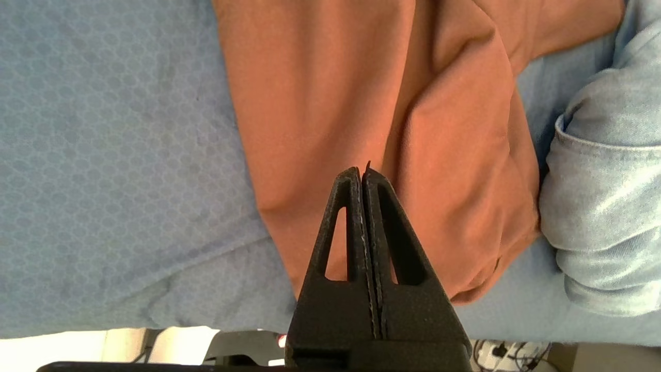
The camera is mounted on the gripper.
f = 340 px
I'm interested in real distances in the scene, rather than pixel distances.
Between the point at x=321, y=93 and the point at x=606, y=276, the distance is 33.0cm.
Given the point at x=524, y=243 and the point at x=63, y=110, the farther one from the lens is the point at x=524, y=243.
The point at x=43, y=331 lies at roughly 20.9cm from the camera.
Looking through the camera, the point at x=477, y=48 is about 24.0cm away.
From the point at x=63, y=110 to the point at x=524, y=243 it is 39.3cm.
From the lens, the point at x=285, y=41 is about 20.8cm away.
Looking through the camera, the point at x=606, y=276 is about 32.8cm away.
